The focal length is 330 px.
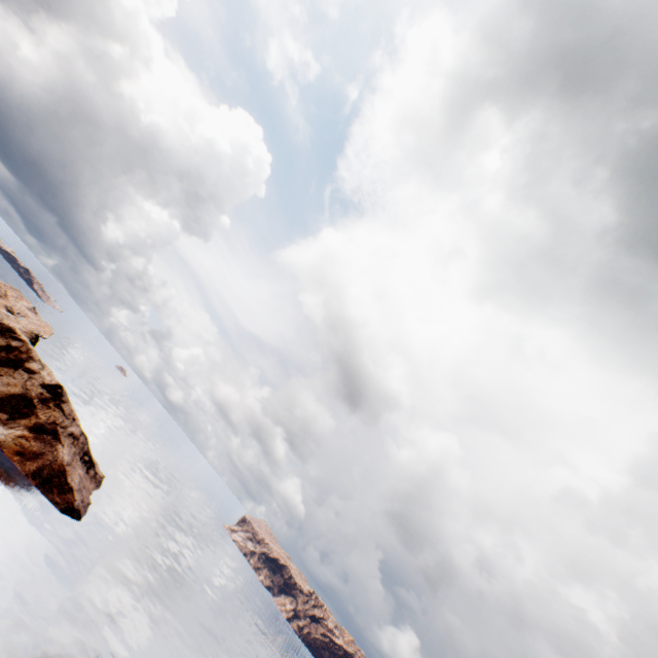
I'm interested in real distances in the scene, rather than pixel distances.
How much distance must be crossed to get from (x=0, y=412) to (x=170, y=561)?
4852cm

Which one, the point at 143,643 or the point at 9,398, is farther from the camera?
the point at 9,398

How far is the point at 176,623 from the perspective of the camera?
56969 mm

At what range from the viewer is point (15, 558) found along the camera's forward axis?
36.2m

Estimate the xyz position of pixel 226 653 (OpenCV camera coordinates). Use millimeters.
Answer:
(-20580, 65257, 66188)

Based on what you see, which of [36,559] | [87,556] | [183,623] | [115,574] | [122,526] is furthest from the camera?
[122,526]

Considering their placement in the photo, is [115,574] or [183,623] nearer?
[115,574]

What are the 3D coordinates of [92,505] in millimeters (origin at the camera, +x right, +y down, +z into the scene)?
(-43691, 32508, 60656)

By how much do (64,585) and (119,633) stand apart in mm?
10062

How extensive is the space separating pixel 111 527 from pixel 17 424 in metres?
25.6

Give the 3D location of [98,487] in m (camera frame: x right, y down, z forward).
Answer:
(-47.66, 32.80, 67.94)

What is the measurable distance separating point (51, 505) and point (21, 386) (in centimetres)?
1937

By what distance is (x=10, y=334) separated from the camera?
54.8m

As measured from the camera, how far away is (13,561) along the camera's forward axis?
3569 centimetres

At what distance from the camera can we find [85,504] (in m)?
56.8

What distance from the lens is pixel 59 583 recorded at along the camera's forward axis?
39281 millimetres

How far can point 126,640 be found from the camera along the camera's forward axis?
42.8 m

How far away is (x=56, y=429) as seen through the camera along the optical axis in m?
53.8

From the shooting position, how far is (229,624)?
79.1m

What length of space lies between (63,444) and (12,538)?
17986mm

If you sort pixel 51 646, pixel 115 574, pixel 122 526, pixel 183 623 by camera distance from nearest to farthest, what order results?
pixel 51 646 < pixel 115 574 < pixel 183 623 < pixel 122 526

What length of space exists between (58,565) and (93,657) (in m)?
11.6

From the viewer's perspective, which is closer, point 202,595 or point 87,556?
point 87,556
